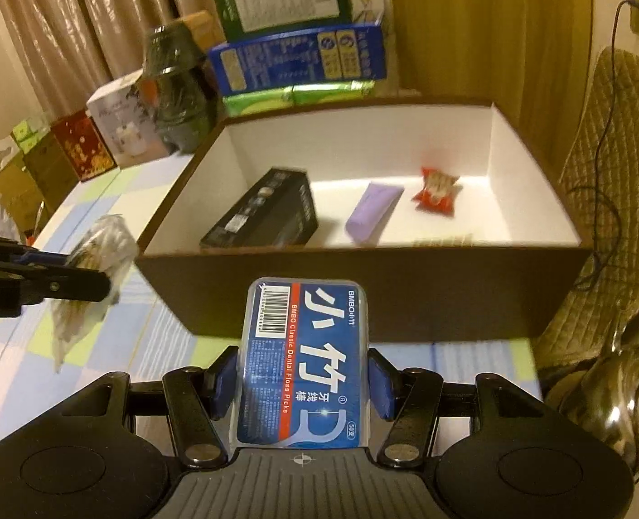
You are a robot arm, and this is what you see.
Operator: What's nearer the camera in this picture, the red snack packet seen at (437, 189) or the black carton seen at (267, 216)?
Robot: the black carton
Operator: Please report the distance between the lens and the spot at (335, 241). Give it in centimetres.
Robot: 37.2 centimetres
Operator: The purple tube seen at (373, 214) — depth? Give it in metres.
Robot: 0.360 metres
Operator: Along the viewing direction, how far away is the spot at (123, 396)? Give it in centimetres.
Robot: 6.9 centimetres
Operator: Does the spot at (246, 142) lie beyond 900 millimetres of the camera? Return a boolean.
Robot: false
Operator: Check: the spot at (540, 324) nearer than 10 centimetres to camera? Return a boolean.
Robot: false
